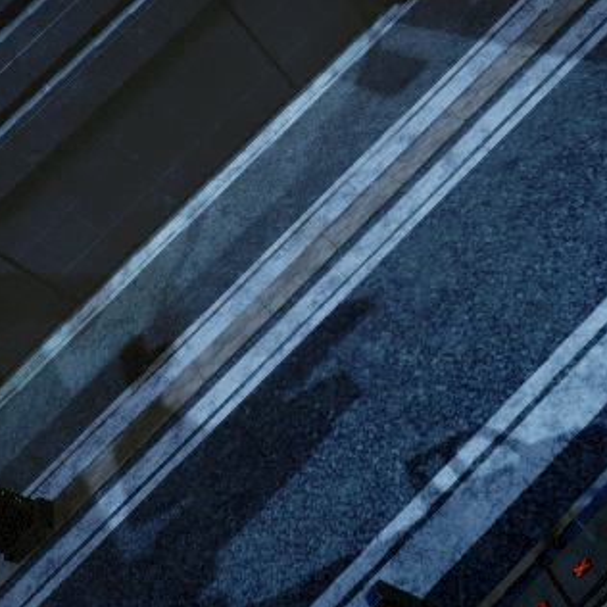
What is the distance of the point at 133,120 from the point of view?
456 inches

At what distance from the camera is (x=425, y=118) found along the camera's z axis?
28.9 feet

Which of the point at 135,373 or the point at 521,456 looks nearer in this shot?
the point at 521,456

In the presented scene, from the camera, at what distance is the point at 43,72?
34.7 feet

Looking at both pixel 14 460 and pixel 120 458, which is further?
pixel 14 460

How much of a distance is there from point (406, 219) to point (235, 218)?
13.1ft

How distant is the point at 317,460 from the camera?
645cm

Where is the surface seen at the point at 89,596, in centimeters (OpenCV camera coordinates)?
(-234, 329, 762)

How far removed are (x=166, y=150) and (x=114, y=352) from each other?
154 inches

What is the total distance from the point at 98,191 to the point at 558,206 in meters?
8.69

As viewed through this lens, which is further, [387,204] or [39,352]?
[39,352]

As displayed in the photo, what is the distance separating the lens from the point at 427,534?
5.15 meters

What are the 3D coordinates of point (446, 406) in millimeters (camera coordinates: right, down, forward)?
(1379, 967, 5735)

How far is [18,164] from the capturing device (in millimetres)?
11122

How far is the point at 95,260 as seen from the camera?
12.6 m

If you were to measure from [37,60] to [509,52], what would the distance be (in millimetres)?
7477

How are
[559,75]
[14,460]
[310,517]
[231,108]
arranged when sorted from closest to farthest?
[310,517], [559,75], [14,460], [231,108]

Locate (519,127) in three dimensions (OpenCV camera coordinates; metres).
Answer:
(2.73, -2.22, 7.30)

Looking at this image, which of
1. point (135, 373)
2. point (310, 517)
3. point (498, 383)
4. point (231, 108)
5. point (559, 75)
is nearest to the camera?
point (498, 383)

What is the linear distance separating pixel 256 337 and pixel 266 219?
2.45m

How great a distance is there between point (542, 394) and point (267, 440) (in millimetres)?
3228

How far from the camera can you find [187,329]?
9690 millimetres

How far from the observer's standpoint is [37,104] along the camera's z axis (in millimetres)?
10786
